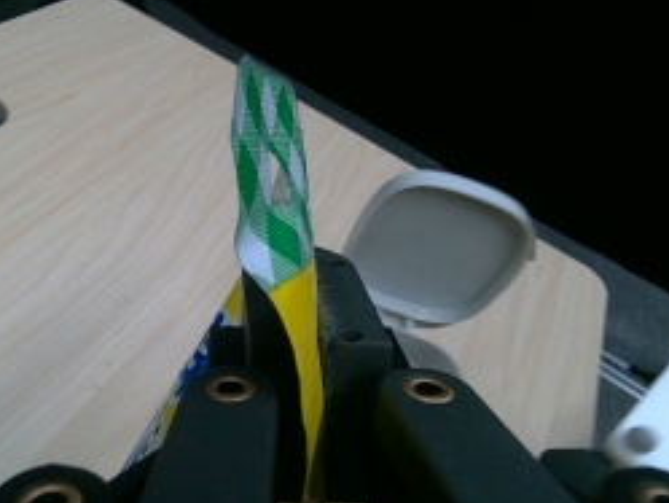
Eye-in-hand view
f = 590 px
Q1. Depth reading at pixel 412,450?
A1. 6.5 cm

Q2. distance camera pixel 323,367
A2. 8.5 cm

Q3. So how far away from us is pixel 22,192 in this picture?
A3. 38.4 cm

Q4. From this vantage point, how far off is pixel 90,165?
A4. 42.6 cm

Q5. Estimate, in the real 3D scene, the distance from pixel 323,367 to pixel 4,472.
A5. 26.1 cm

